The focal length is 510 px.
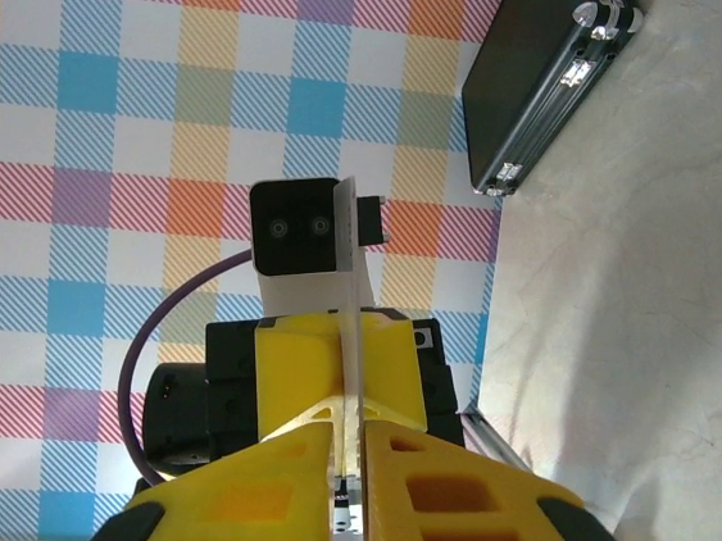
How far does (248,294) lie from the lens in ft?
2.63

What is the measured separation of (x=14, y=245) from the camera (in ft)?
2.48

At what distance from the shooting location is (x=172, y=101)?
765 millimetres

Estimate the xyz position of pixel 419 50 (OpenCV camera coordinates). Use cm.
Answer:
(9.5, -35.7, 81.1)

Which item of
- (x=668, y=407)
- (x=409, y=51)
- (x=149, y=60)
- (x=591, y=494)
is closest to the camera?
(x=668, y=407)

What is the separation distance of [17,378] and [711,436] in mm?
902

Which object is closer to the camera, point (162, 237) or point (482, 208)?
point (162, 237)

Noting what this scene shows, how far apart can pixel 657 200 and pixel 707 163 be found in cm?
5.4

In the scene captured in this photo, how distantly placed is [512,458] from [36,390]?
2.389 feet

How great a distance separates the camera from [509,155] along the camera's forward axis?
64.5cm

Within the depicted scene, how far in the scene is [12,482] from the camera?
2.628 ft

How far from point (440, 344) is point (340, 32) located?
706 mm

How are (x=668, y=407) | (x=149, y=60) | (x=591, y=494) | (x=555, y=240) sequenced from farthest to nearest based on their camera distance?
(x=149, y=60)
(x=555, y=240)
(x=591, y=494)
(x=668, y=407)

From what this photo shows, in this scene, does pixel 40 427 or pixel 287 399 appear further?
pixel 40 427

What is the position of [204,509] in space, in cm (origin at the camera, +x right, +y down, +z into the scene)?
(-2.0, 3.0, 6.4)

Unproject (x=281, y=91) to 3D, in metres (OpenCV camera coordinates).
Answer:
(-0.126, -0.284, 0.787)

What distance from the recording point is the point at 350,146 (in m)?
0.81

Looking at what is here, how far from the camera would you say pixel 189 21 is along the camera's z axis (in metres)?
0.76

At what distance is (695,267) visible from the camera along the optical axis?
1.285ft

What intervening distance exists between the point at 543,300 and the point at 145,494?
1.975 ft

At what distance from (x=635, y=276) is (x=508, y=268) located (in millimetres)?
261

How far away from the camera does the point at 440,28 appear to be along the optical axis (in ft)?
2.66

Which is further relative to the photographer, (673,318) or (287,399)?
(673,318)
